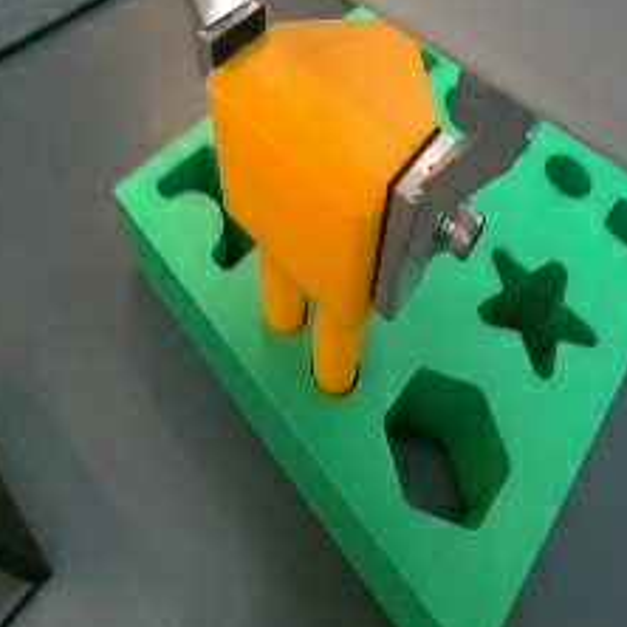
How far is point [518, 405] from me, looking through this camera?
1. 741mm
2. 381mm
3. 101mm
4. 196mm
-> 4. 196mm
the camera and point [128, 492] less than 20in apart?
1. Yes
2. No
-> 1. Yes
